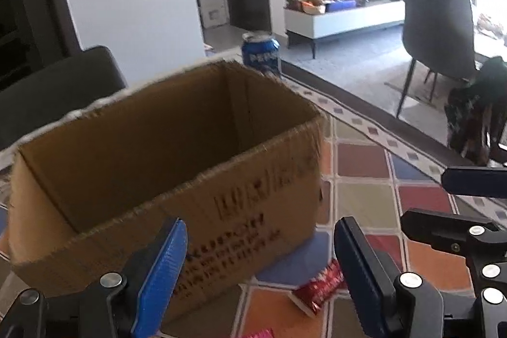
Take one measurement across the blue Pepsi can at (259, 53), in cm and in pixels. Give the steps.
Physical size ≈ 6.2 cm
Edges: (241, 54), (279, 53)
Size in the image = sqrt((279 - 241)^2 + (54 - 53)^2) = 38 px
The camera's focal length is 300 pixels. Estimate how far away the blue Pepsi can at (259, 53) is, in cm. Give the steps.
Distance from the camera = focal length * physical size / size in the image = 300 * 6.2 / 38 = 48.9 cm
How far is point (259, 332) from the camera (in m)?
0.220
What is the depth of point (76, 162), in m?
0.248
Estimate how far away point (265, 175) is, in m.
0.190
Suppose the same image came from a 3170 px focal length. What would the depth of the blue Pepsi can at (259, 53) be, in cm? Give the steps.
Distance from the camera = focal length * physical size / size in the image = 3170 * 6.2 / 38 = 517.2 cm
